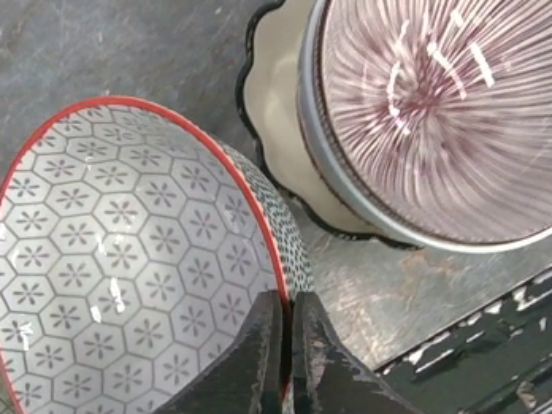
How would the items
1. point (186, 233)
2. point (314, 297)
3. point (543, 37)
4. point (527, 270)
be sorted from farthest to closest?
point (527, 270) > point (543, 37) > point (186, 233) > point (314, 297)

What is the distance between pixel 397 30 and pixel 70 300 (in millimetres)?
151

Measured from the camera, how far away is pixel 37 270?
182mm

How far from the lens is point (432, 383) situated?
30.7 centimetres

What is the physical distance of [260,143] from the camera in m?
0.268

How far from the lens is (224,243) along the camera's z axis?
17.4cm

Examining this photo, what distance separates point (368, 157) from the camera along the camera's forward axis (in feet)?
0.752

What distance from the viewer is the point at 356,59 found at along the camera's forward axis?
231 millimetres

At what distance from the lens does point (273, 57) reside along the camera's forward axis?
0.276 metres

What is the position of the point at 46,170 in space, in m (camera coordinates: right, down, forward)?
(-0.065, -0.010, 0.177)

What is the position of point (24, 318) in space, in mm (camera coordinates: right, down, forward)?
(-73, 32, 181)

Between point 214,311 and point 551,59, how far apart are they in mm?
156

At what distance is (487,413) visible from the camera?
30.8 cm

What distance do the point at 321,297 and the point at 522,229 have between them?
12.4cm

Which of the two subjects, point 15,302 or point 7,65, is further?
point 7,65

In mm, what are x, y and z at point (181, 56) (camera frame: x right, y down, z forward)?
(-47, -75, 313)

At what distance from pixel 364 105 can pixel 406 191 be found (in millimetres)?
36

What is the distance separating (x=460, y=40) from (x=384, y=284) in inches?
5.04

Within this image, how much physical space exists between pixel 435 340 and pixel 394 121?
5.04 inches

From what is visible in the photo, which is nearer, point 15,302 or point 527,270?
point 15,302

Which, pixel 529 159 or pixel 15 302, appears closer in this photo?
pixel 15 302

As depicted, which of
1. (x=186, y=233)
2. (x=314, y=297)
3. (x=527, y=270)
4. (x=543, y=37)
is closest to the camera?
(x=314, y=297)

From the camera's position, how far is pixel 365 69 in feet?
0.770
